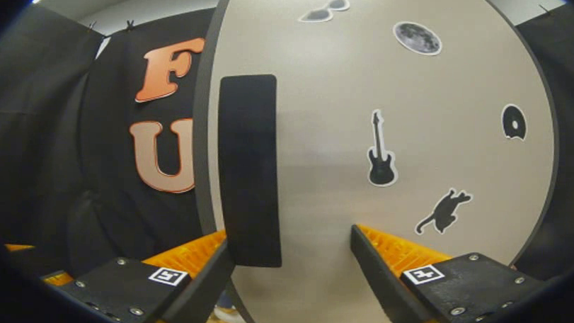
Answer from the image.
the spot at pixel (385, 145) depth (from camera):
16.3 cm
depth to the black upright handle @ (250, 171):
11.7 cm
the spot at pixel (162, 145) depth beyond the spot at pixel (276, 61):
55.4 cm
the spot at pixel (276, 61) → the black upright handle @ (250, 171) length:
11.1 cm
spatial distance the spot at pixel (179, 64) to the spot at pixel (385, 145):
84.2 cm
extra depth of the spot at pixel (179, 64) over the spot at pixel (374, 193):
51.6 cm
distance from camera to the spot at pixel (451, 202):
16.1 cm
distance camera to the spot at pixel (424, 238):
16.4 cm
